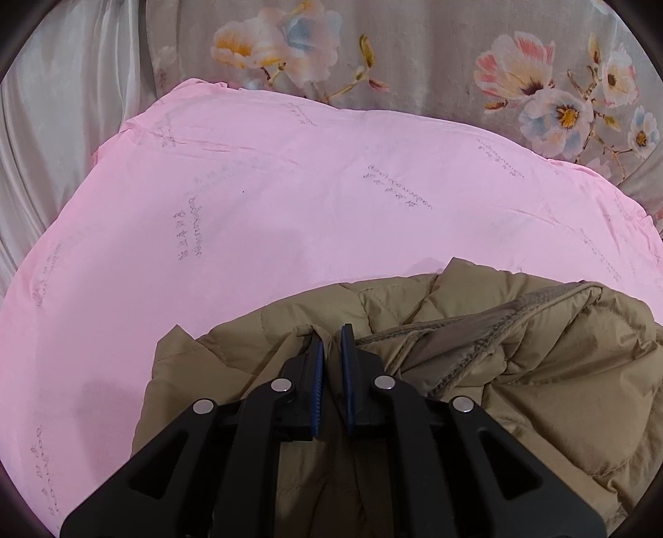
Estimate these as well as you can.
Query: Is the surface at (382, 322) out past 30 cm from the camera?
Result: No.
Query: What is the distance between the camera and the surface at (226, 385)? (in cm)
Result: 10.7 cm.
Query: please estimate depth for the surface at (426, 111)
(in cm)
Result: 42.7 cm.
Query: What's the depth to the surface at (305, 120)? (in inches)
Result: 13.9 in.
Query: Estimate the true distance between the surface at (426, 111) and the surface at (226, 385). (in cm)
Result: 55.3 cm.
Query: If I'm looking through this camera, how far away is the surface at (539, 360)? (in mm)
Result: 95 mm.
